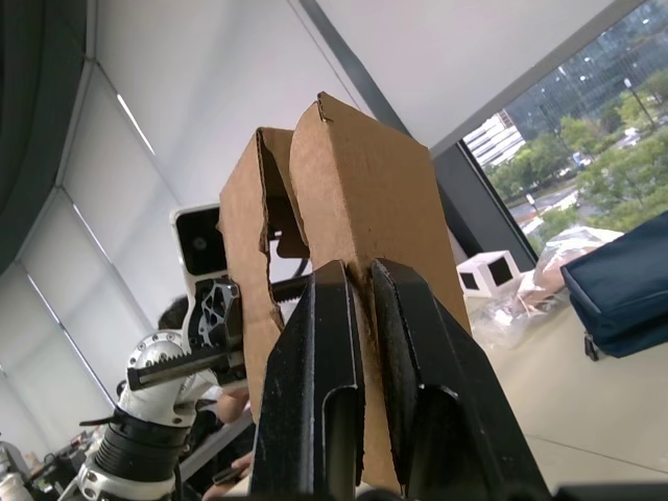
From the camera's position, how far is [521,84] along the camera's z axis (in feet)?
3.210

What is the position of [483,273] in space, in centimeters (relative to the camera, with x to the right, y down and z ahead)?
(23.7, 4.2, 64.7)

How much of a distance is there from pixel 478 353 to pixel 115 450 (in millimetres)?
292

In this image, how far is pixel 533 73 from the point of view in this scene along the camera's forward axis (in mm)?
947

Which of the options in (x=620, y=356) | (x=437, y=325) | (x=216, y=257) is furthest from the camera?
(x=620, y=356)

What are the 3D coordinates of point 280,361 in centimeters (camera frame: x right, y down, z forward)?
(-0.9, 1.8, 6.5)

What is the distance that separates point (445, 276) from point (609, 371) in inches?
14.34

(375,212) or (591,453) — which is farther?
(591,453)

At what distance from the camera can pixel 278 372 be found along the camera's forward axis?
0.064 m

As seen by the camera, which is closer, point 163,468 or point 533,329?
point 163,468

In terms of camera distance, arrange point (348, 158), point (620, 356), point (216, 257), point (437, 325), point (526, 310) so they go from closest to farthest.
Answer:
1. point (437, 325)
2. point (348, 158)
3. point (216, 257)
4. point (620, 356)
5. point (526, 310)

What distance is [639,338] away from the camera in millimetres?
396

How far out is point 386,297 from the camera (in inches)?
3.10

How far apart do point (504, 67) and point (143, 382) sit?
104.4cm

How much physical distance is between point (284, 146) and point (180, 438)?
252 mm

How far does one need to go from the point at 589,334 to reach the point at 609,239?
6.87 inches

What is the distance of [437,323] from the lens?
0.225ft

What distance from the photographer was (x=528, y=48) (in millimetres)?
917

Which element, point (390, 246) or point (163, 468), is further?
point (163, 468)

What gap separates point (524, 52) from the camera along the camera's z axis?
3.034ft

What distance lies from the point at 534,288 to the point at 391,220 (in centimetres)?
54.5

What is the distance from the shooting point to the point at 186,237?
0.781 ft

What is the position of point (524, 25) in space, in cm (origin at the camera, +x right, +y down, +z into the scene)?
(42.4, -49.5, 89.8)
